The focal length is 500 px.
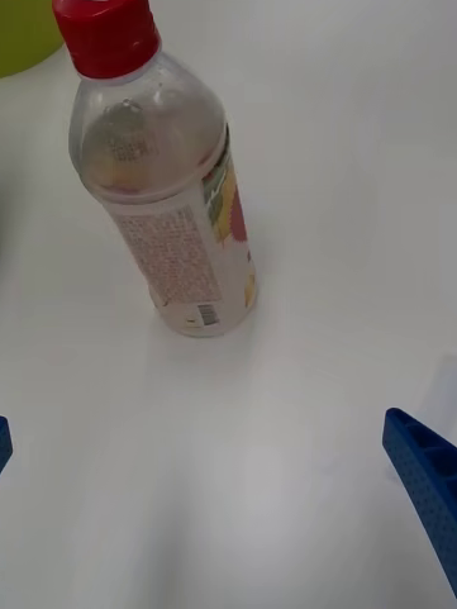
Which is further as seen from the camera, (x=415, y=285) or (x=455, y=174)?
(x=455, y=174)

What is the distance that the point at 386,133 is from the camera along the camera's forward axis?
0.368m

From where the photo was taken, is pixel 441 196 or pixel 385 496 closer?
pixel 385 496

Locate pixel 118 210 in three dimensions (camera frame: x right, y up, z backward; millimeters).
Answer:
(-46, 39, -205)

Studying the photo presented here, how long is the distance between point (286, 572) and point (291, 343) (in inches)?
4.90

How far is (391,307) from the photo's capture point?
311mm

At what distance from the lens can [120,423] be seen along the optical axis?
1.004 feet

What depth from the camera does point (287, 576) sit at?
0.259m

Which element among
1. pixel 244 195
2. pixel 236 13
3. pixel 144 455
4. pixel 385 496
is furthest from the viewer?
pixel 236 13

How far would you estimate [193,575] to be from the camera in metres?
0.265

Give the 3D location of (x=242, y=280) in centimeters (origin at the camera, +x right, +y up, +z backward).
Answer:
(0.8, 1.4, -28.7)

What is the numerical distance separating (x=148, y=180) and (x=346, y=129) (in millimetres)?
237

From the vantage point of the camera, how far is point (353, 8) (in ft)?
1.418

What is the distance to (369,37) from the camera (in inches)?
16.29

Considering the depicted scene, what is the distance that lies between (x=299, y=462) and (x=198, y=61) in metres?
0.348

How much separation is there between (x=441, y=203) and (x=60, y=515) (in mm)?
310

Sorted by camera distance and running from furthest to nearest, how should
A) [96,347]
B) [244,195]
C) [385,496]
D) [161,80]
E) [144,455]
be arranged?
[244,195] > [96,347] > [144,455] > [385,496] > [161,80]

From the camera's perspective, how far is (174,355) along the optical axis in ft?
1.050

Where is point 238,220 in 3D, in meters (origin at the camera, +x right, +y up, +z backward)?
(0.005, 0.042, -0.250)

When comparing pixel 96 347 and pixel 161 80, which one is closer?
pixel 161 80

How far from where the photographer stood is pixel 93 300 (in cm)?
34.7

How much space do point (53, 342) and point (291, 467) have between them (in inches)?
6.97

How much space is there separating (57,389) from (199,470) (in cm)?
10.9
